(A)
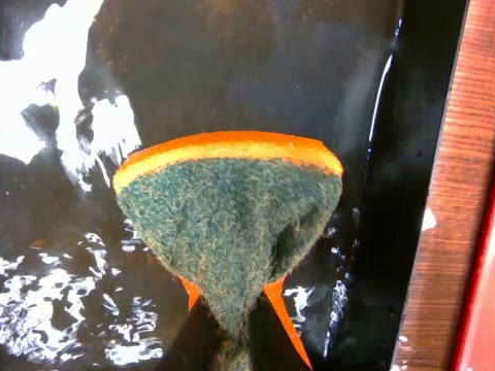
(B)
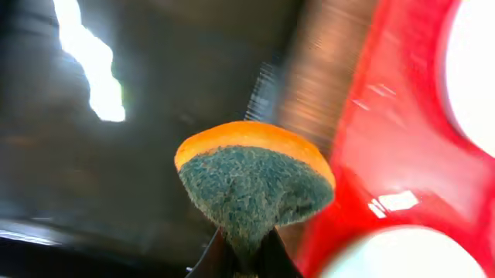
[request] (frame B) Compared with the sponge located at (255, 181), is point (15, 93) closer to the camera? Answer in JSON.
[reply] {"answer": false}
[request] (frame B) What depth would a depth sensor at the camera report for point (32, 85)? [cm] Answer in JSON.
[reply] {"answer_cm": 16.6}
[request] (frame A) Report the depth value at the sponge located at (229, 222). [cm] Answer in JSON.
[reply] {"answer_cm": 8.4}
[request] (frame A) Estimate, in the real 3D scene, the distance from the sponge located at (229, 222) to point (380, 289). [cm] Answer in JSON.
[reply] {"answer_cm": 9.4}
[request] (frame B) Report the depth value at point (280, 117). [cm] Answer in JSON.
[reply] {"answer_cm": 19.8}
